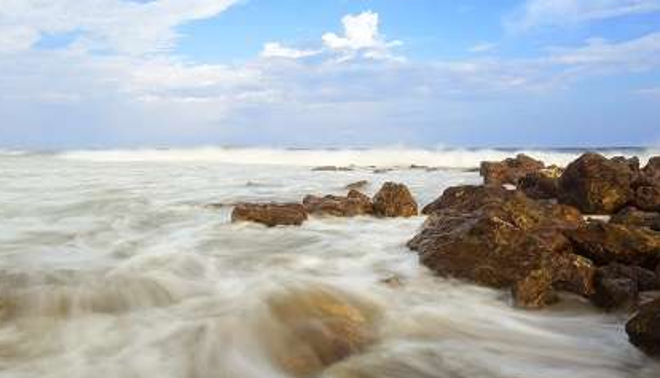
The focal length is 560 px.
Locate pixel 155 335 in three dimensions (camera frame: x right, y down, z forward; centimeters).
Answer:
(-128, 107, 400)

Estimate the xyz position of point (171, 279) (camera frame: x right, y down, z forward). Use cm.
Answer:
(-153, 88, 532)

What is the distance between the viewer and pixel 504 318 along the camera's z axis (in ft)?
15.0

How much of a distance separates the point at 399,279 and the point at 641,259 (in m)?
2.31

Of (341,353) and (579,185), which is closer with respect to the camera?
(341,353)

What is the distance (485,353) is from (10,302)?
3.62m

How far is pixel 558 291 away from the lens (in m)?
5.06

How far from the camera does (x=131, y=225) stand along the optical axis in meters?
8.54

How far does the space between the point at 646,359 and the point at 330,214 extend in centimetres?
605

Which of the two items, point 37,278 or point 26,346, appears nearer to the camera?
point 26,346

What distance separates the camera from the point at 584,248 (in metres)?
5.74

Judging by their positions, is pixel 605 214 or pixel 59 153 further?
pixel 59 153

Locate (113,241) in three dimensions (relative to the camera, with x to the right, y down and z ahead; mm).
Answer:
(-2819, 690, 7155)

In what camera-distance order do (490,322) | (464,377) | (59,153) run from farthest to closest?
(59,153) → (490,322) → (464,377)

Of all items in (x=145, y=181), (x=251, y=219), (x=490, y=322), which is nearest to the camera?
(x=490, y=322)

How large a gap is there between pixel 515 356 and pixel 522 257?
156 cm

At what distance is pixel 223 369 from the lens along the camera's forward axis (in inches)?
139

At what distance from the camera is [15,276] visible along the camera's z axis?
489 cm

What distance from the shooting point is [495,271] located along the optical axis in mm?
5259

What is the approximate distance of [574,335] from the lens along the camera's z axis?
421 cm

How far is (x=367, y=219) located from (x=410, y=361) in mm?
5631

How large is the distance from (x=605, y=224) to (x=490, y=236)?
1.28m

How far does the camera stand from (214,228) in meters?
8.25
